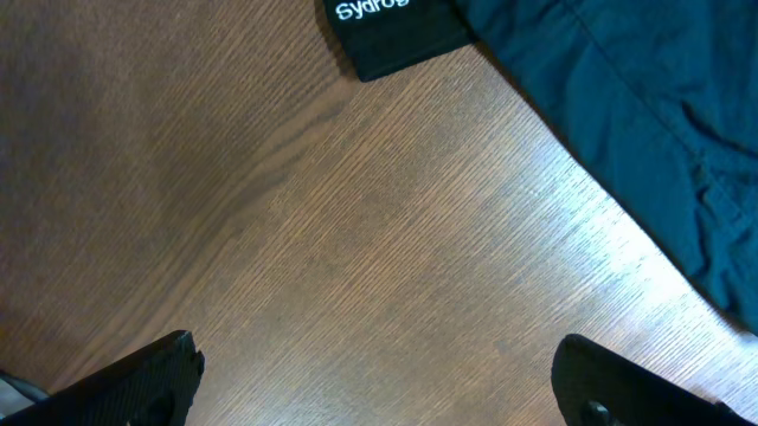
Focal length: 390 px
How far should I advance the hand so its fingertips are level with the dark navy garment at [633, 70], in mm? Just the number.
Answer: 156
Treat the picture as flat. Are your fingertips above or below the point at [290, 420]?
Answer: above
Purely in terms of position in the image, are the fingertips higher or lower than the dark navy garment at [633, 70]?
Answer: lower
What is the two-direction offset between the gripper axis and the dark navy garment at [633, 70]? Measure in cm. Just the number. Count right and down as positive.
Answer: 14.3, -5.5
